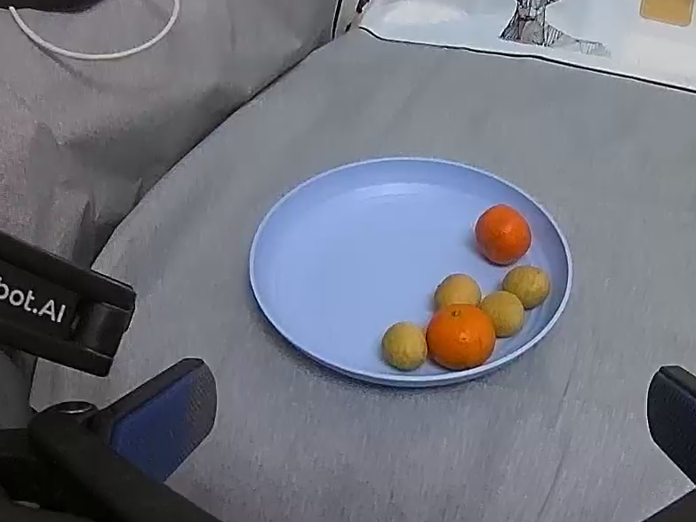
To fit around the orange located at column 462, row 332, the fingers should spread 3.8 centimeters.
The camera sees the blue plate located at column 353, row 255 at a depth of 43.0 centimeters.
